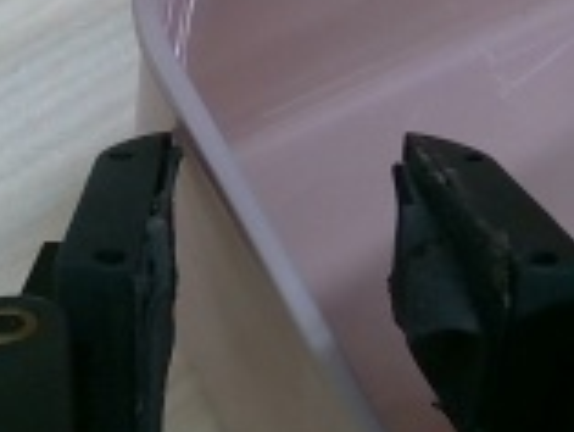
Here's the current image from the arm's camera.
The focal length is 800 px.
- the spot at pixel (85, 320) observed depth: 7 cm
- the spot at pixel (542, 287) observed depth: 8 cm
- the spot at pixel (9, 71) distance from the spot at pixel (78, 342): 16 cm
- estimated depth of the spot at pixel (9, 71): 21 cm
- closer to camera (the spot at pixel (133, 258) vs the spot at pixel (111, 118)): the spot at pixel (133, 258)
- camera range to the spot at pixel (63, 313): 7 cm
- lens-to-spot at pixel (78, 342) distance: 8 cm
